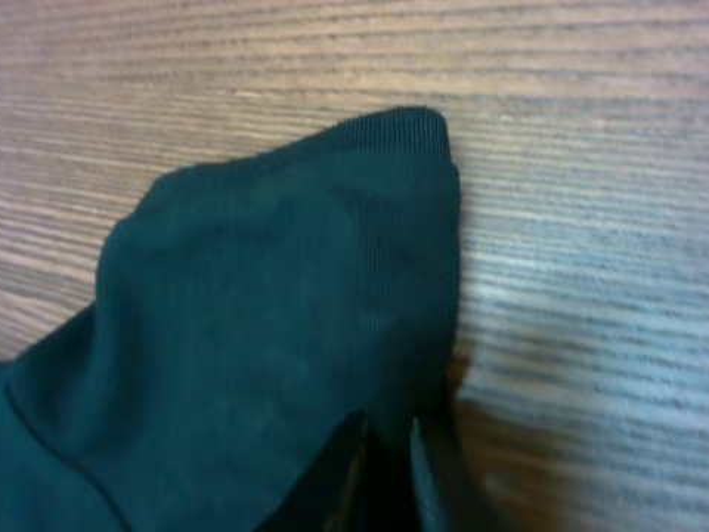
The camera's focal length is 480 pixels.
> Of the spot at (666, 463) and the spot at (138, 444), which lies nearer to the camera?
The spot at (666, 463)
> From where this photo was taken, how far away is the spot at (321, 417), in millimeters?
Approximately 114 mm
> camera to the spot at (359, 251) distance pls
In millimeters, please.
Approximately 116 mm
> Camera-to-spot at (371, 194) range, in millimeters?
Approximately 122 mm
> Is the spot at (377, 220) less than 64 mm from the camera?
No
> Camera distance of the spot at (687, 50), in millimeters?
Approximately 125 mm
